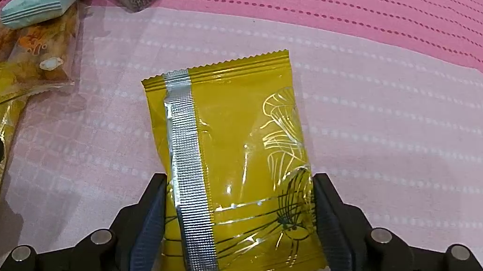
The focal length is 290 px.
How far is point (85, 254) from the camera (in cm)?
6.4
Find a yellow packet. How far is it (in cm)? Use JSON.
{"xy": [244, 229], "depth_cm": 9.9}
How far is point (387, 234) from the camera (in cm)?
7.1
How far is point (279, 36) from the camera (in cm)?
17.5
